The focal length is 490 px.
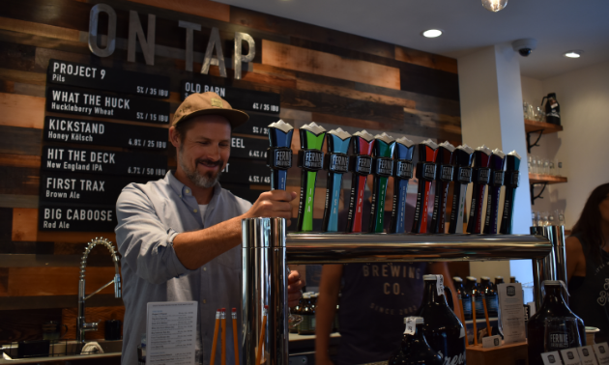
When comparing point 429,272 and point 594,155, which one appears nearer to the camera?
point 429,272

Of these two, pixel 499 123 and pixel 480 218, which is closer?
pixel 480 218

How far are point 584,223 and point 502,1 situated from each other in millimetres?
1289

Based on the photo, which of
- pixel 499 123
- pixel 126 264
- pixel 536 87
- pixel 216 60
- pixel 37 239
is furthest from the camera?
pixel 536 87

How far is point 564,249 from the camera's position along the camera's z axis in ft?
3.72

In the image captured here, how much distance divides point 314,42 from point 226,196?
6.04ft

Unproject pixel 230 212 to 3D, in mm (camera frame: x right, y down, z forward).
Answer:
(-328, 135, 2182)

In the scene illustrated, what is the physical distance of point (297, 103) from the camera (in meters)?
3.52

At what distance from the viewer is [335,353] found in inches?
105

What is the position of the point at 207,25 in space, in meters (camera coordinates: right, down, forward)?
(-0.63, -1.03, 3.21)

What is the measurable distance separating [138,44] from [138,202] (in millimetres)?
1424

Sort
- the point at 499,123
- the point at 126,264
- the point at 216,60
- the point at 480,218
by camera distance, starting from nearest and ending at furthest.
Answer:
the point at 480,218 → the point at 126,264 → the point at 216,60 → the point at 499,123

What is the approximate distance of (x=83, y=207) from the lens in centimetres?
268

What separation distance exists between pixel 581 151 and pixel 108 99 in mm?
4239

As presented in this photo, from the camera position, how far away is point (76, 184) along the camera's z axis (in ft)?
8.75

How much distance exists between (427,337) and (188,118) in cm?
154

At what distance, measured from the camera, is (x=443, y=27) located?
3.71 m

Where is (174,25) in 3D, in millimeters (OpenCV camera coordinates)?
(-817, -987, 3090)

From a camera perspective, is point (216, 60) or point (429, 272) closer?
point (429, 272)

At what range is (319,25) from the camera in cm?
368

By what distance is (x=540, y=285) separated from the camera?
1132mm

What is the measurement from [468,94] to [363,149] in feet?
12.1

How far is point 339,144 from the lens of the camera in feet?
2.94
